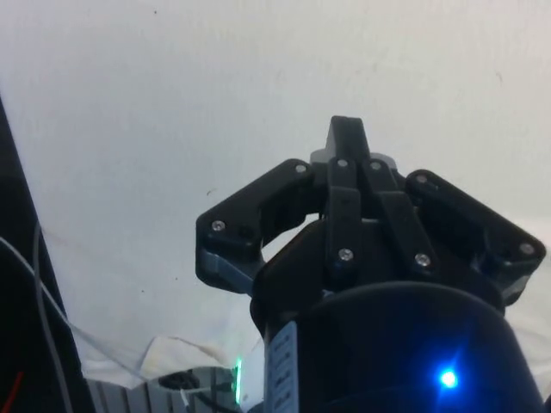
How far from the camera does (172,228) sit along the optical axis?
0.69 m

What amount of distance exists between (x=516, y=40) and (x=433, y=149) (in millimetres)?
141

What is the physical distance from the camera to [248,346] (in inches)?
33.69

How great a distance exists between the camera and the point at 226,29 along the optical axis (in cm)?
52.2

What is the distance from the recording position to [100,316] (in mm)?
813

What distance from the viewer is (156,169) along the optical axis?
0.63m

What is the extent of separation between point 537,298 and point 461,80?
38.2 cm

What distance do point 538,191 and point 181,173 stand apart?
437mm

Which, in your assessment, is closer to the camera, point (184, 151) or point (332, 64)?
point (332, 64)

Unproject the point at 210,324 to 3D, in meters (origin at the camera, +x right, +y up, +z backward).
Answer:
(-0.104, -0.171, -0.822)

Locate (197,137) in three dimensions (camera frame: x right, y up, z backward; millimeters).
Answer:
(-92, 90, -603)

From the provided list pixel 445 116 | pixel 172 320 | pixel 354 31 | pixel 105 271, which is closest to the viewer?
pixel 354 31

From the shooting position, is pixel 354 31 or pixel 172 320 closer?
pixel 354 31

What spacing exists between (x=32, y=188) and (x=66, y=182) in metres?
0.05

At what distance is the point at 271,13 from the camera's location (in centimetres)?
51.2

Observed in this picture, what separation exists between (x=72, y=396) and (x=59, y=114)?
0.59 meters

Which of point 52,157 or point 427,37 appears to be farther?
point 52,157

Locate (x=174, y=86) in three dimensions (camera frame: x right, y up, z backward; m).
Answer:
(-0.110, 0.139, -0.563)

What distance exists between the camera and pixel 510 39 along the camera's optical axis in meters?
0.53

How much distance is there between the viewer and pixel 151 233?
2.298 ft

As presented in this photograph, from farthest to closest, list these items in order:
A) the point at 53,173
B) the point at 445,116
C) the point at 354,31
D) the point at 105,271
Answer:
the point at 105,271 → the point at 53,173 → the point at 445,116 → the point at 354,31

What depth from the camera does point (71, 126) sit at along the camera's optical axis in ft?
1.96

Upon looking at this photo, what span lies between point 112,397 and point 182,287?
0.34 metres
